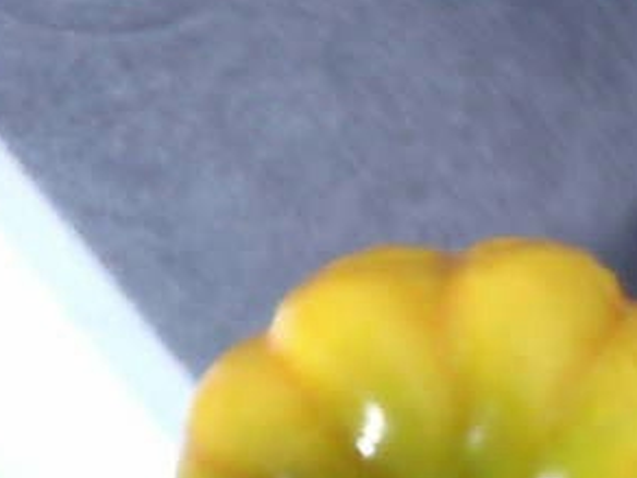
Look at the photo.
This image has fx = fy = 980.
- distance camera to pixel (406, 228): 24.0 cm
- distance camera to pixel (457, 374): 9.8 cm
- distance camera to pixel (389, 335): 10.1 cm
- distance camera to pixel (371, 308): 10.3 cm
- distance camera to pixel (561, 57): 22.5 cm
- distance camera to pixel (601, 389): 9.6 cm
